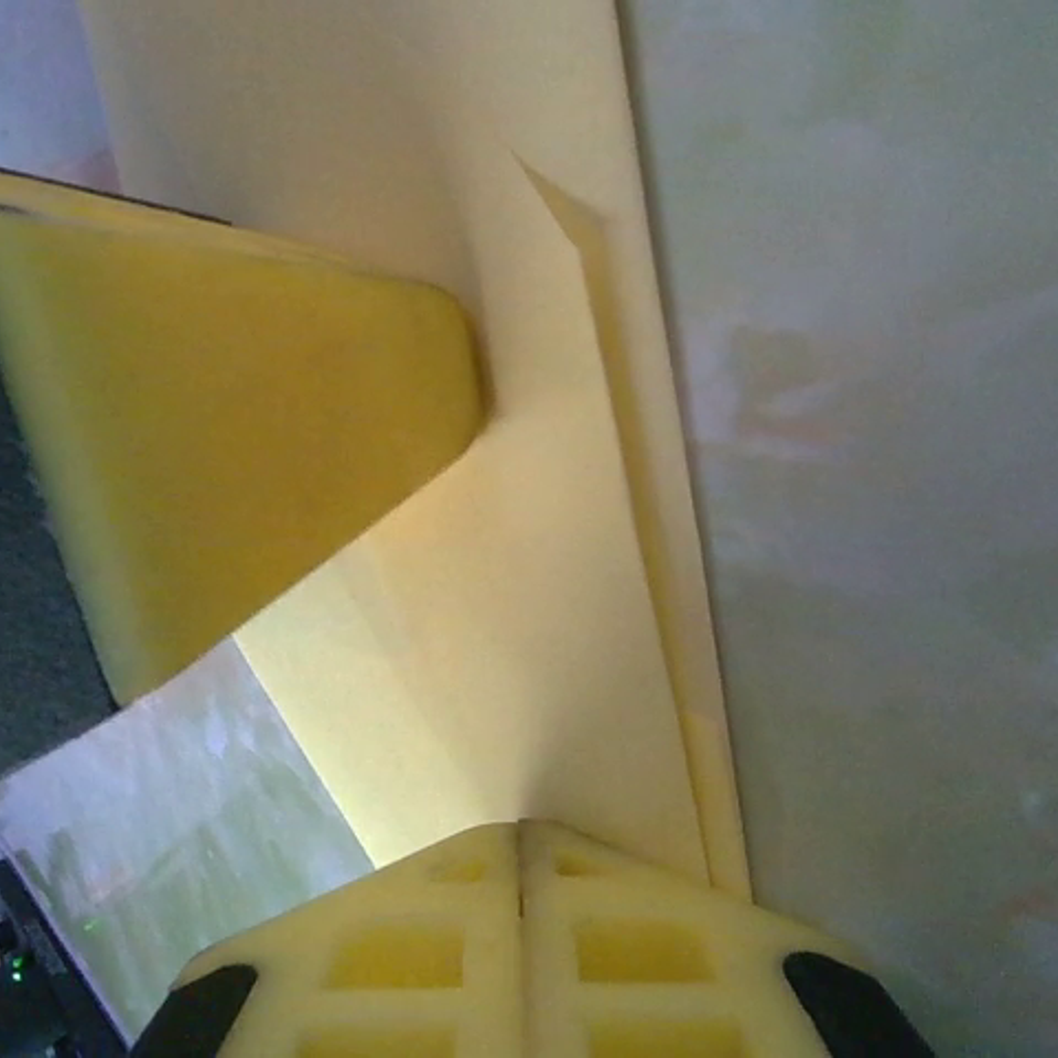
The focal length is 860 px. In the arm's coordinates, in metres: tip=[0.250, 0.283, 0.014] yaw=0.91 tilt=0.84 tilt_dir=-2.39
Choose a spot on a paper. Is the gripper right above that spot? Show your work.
Paper: at (499, 598)
Spot straight below the gripper: (540, 854)
Error right in the picture ≈ -0.005 m
Error up in the picture ≈ 0.029 m
Picture right, in the arm's axes = (cos(yaw), sin(yaw)) = (cos(0.91), sin(0.91)) = (0.614, 0.790)
Picture up, in the arm's axes = (-sin(yaw), cos(yaw)) = (-0.790, 0.614)
Move = error right × picture right + error up × picture up = -0.005 × (0.614, 0.790) + 0.029 × (-0.790, 0.614) = (-0.026, 0.014) m
Target = tip + move = (0.250, 0.283) + (-0.026, 0.014) = (0.224, 0.297) m
Length of the move = √((-0.026)² + 0.014²) = 0.030 m
Lined up (within 0.02 m)? 0.030 ≥ 0.02, so no
